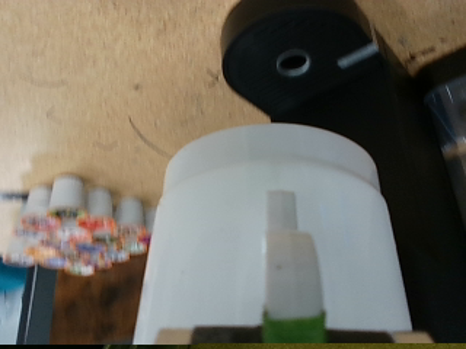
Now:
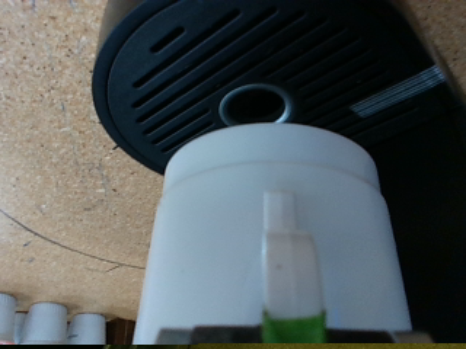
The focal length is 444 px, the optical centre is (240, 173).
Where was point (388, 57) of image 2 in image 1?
[353, 41]
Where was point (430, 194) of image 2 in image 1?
[371, 103]
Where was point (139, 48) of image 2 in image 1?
[249, 38]
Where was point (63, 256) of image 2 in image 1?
[155, 158]
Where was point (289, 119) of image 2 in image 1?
[308, 71]
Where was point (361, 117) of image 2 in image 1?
[342, 69]
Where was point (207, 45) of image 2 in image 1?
[278, 37]
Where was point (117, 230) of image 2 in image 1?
[195, 139]
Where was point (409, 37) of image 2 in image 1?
[362, 33]
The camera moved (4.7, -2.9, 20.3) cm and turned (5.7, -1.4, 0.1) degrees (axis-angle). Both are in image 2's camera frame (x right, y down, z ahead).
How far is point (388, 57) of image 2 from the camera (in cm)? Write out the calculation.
Match in image 1: (353, 41)
Lens distortion: small
With the camera's turn undone = (353, 41) rotated by (-5.7, 1.4, -0.1) degrees = (362, 87)
Shift in y = 87 - 57 = 30 px
Pixels from centre = 87 - 173 = -86 px
Depth = (focal length * move down - pixels from centre * move ahead) / shift = (444 * (-2.9) - (-86) * 20.3) / 30 = (-1287.6 - (-1745.8)) / 30 = 458.2 / 30 = 15.3 cm
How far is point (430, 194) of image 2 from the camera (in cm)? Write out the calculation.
Match in image 1: (371, 103)
Lens distortion: small
With the camera's turn undone = (371, 103) rotated by (-5.7, 1.4, -0.1) degrees = (381, 147)
Shift in x = 381 - 430 = -49 px
Pixels from centre = 381 - 240 = 141 px
Depth = (focal length * move right - pixels from centre * move ahead) / shift = (444 * 4.7 - 141 * 20.3) / (-49) = (2086.8 - 2862.3) / (-49) = -775.5 / (-49) = 15.8 cm
